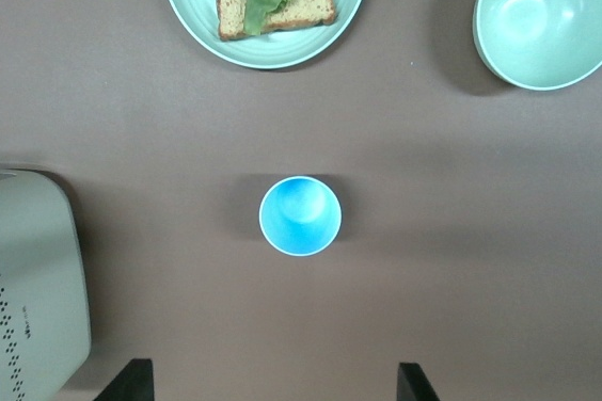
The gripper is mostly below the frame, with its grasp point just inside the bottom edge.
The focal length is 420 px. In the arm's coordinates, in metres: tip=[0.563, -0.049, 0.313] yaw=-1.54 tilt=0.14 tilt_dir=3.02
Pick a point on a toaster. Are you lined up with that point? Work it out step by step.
Toaster: at (22, 298)
Going straight down, the gripper lands at: (298, 220)
Offset right in the image ≈ -0.247 m
Offset up in the image ≈ -0.042 m
Image right, in the arm's axes = (cos(yaw), sin(yaw)) = (cos(-1.54), sin(-1.54)) = (0.031, -1.000)
Image up, in the arm's axes = (-sin(yaw), cos(yaw)) = (1.000, 0.031)
Move = offset right × image right + offset up × image up = -0.247 × (0.031, -1.000) + (-0.042) × (1.000, 0.031) = (-0.050, 0.246) m
Target = tip + move = (0.563, -0.049) + (-0.050, 0.246) = (0.513, 0.197) m
Length of the move = √((-0.050)² + 0.246²) = 0.251 m
Lined up (within 0.02 m)? 0.251 ≥ 0.02, so no
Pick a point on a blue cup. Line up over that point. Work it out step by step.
Blue cup: at (300, 213)
Going straight down, the gripper lands at: (298, 220)
Offset right in the image ≈ 0.002 m
Offset up in the image ≈ 0.008 m
Image right, in the arm's axes = (cos(yaw), sin(yaw)) = (cos(-1.54), sin(-1.54)) = (0.031, -1.000)
Image up, in the arm's axes = (-sin(yaw), cos(yaw)) = (1.000, 0.031)
Move = offset right × image right + offset up × image up = 0.002 × (0.031, -1.000) + 0.008 × (1.000, 0.031) = (0.008, -0.002) m
Target = tip + move = (0.563, -0.049) + (0.008, -0.002) = (0.571, -0.051) m
Length of the move = √(0.008² + (-0.002)²) = 0.008 m
Already lined up (within 0.02 m)? 0.008 < 0.02, so yes
